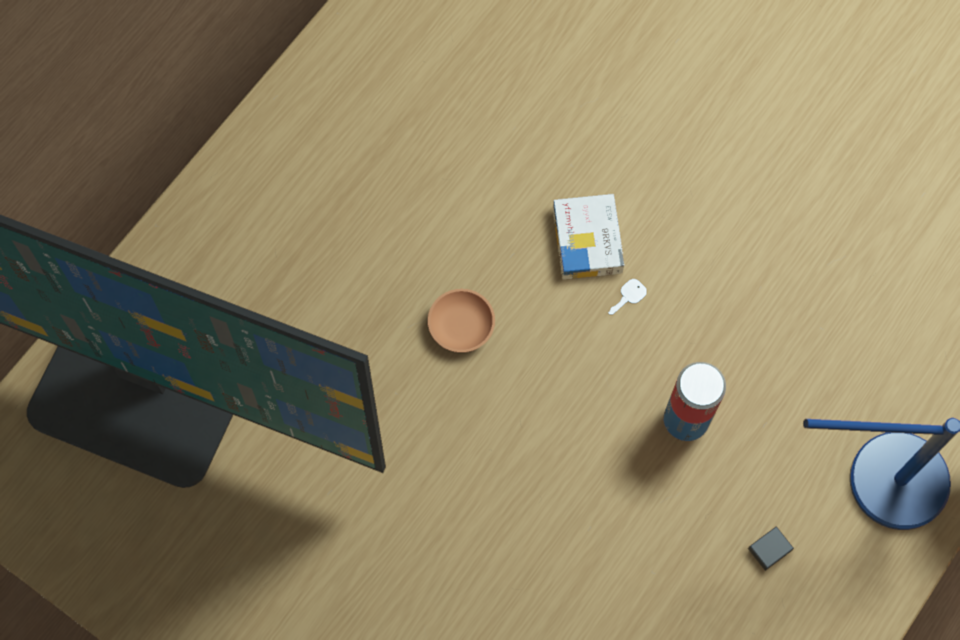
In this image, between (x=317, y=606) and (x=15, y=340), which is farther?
(x=15, y=340)

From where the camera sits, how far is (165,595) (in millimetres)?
1871

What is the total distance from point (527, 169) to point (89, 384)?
1.877 ft

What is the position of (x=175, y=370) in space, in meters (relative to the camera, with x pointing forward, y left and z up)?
(1.765, 0.315, -0.052)

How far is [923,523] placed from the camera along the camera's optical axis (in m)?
1.895

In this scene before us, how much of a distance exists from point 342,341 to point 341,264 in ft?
0.314

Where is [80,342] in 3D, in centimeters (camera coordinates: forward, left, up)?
(181.5, 42.5, -2.4)

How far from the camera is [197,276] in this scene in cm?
199.8

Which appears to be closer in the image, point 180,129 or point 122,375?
point 122,375

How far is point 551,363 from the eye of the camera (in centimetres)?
196.6

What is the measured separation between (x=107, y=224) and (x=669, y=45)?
3.449ft

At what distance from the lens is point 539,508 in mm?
1909

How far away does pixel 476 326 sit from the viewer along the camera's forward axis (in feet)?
6.484

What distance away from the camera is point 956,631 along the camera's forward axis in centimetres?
252.1

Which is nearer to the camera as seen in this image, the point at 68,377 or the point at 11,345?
the point at 68,377

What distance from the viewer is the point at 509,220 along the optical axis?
79.77 inches

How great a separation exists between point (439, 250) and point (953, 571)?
1.035 metres
